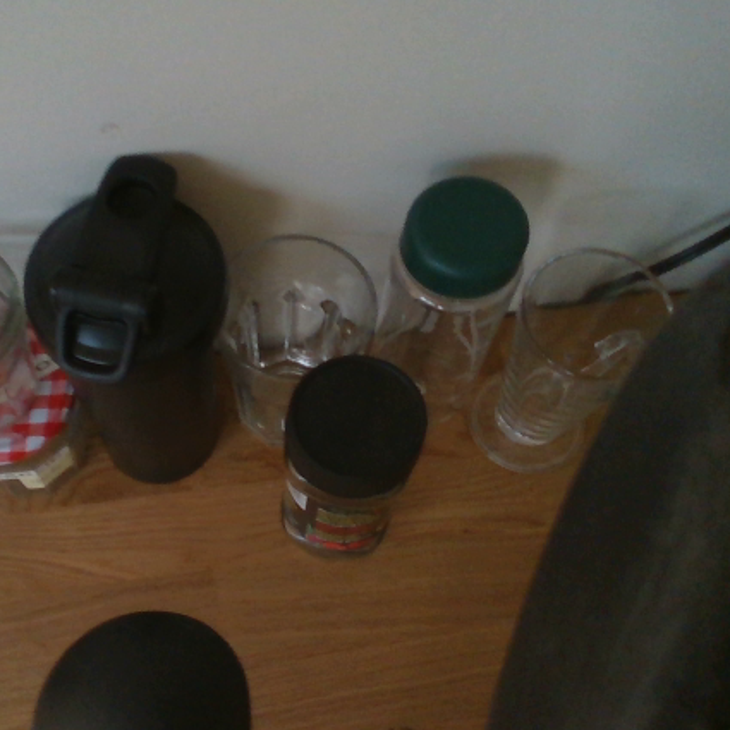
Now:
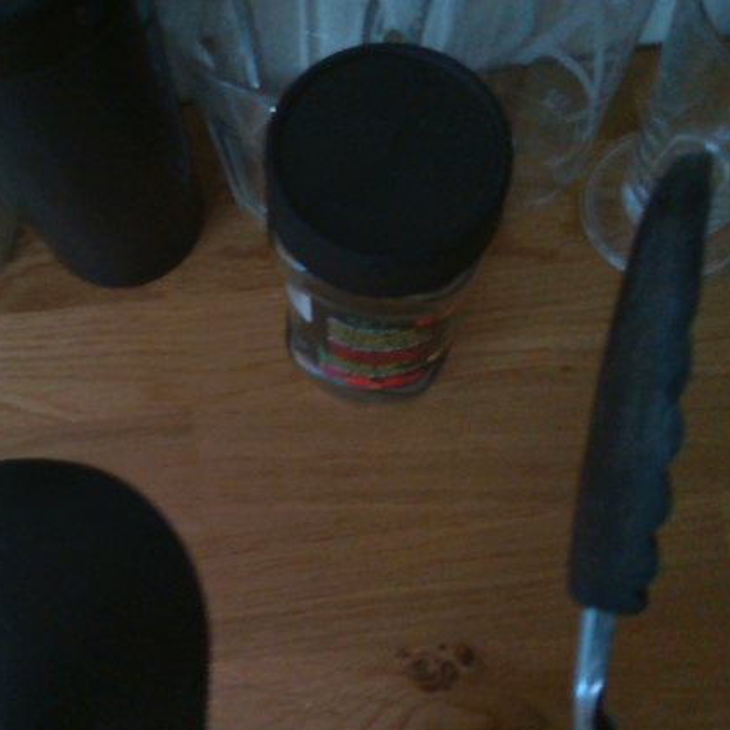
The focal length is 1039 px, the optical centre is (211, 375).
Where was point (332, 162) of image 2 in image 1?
[325, 424]
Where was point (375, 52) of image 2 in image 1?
[349, 360]
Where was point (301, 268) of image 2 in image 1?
[303, 480]
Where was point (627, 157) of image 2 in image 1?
[494, 389]
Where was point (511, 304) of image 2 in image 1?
[425, 489]
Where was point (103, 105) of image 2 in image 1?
[183, 386]
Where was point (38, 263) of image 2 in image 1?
[102, 468]
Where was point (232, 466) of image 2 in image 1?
[244, 607]
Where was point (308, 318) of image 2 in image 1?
[303, 507]
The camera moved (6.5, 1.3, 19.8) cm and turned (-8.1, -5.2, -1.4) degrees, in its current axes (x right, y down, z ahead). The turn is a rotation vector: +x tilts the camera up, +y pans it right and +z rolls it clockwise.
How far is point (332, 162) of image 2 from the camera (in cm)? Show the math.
In image 1: (325, 424)
Lens distortion: small
Corrected for the turn = (325, 424) rotated by (8.1, 5.2, 1.4) degrees = (423, 280)
Shift in y = 280 - 162 = 118 px
Pixels from centre = 280 - 375 = -95 px
Depth = (focal length × move down - pixels from centre × move ahead) / shift = (1039 × 1.3 - (-95) × 19.8) / 118 = (1350.7 - (-1881)) / 118 = 3231.7 / 118 = 27.4 cm
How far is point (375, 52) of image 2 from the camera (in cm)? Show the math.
In image 1: (349, 360)
Lens distortion: small
Corrected for the turn = (349, 360) rotated by (8.1, 5.2, 1.4) degrees = (451, 215)
Shift in y = 215 - 52 = 163 px
Pixels from centre = 215 - 375 = -160 px
Depth = (focal length × move down - pixels from centre × move ahead) / shift = (1039 × 1.3 - (-160) × 19.8) / 163 = (1350.7 - (-3168)) / 163 = 4518.7 / 163 = 27.7 cm
